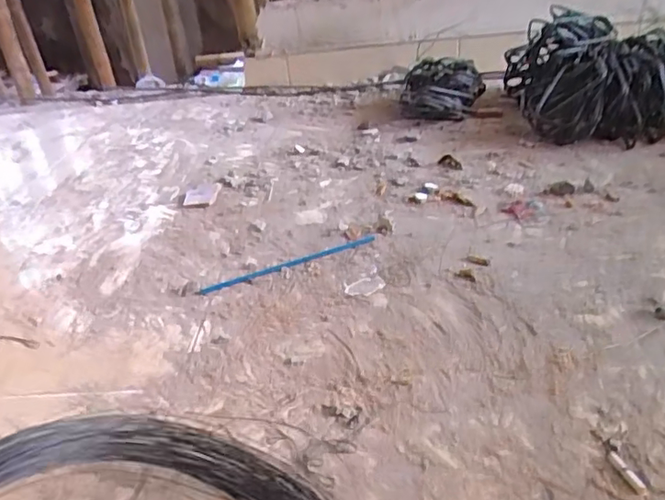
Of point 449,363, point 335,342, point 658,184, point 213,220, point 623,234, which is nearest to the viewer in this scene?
point 449,363

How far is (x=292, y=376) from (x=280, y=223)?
37.7cm

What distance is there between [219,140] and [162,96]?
22.09 inches

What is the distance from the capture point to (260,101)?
166.5cm

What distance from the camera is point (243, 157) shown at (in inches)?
49.45

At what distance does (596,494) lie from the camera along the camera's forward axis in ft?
1.520

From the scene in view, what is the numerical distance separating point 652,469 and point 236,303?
0.499 metres

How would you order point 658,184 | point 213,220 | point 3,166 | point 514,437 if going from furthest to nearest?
point 3,166 → point 213,220 → point 658,184 → point 514,437

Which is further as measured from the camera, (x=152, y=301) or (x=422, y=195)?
(x=422, y=195)

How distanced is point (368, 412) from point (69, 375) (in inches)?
14.06

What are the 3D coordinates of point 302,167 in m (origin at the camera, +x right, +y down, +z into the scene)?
(-0.060, -0.164, 1.162)

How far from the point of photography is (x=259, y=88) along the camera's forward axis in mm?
1716

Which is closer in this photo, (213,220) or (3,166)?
(213,220)

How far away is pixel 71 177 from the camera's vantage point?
127.2 cm

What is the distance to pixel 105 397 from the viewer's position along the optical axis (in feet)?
2.093

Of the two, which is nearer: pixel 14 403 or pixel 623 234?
pixel 14 403

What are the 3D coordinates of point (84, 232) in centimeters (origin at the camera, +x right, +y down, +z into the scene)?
(-43.2, -3.1, 101.5)

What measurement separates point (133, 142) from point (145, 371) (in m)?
0.916

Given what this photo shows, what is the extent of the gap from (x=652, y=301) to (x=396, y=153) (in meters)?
0.598

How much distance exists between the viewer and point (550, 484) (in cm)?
47.7

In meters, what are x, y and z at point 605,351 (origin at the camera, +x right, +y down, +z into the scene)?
(0.282, 0.105, 0.599)

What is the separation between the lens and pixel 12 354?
0.730 m

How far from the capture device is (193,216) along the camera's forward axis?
1.030m
